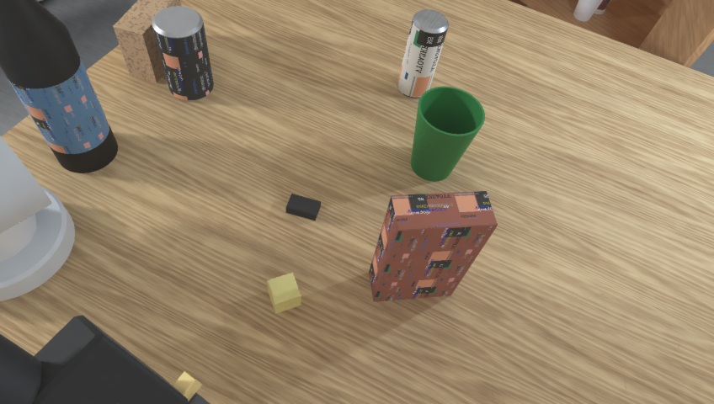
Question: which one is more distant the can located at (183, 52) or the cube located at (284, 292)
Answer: The can.

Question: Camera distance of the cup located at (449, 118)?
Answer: 69.7 centimetres.

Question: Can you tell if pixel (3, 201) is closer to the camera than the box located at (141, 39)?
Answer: Yes.

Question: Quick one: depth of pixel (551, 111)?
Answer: 82.6 centimetres.

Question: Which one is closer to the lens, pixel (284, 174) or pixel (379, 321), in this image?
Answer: Pixel (379, 321).

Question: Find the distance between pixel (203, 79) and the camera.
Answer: 72.6 centimetres.

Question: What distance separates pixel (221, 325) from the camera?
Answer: 56.4 centimetres.

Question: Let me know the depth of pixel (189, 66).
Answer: 69.2 centimetres.

